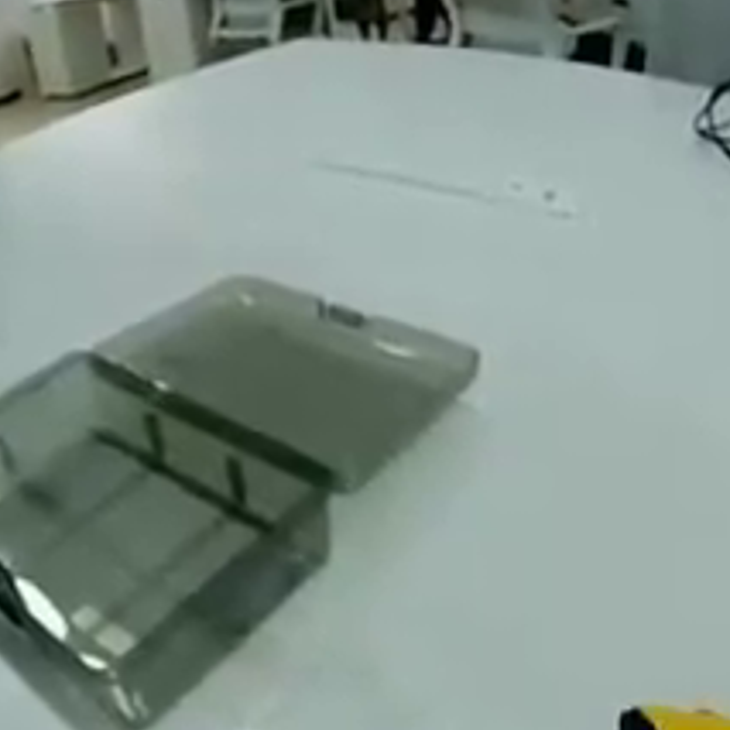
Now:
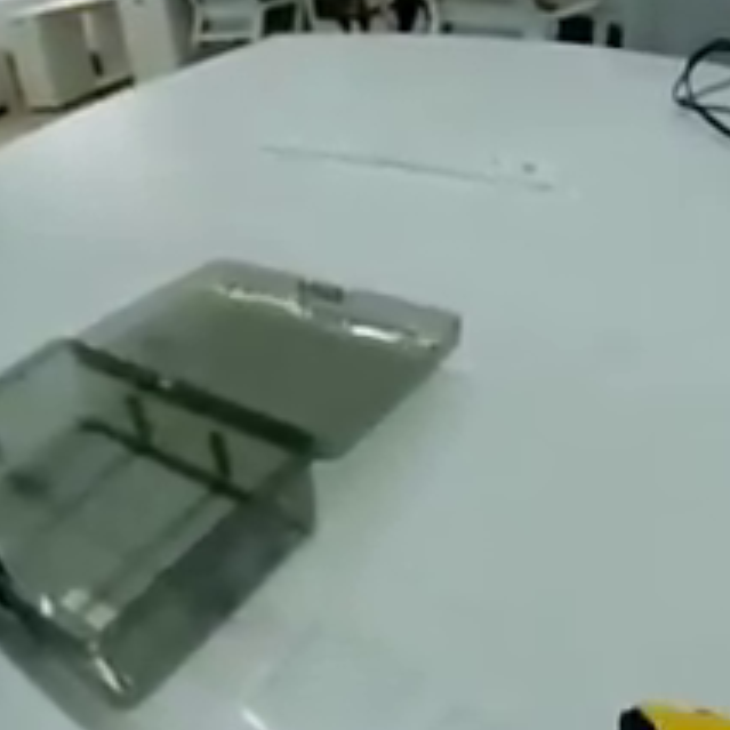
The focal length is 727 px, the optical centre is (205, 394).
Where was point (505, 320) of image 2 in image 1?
[523, 348]
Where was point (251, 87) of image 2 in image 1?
[271, 92]
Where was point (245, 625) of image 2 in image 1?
[256, 654]
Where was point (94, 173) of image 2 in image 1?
[111, 173]
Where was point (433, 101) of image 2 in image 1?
[454, 118]
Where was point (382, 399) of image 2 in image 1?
[399, 433]
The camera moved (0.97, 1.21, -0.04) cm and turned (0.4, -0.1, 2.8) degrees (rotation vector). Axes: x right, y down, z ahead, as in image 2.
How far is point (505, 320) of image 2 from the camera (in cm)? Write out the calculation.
Match in image 1: (523, 348)
Lens distortion: too large to triangulate
Estimated depth ≈ 37.7 cm
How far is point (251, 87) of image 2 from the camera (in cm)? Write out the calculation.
Match in image 1: (271, 92)
Lens distortion: too large to triangulate
Estimated depth ≈ 93.6 cm
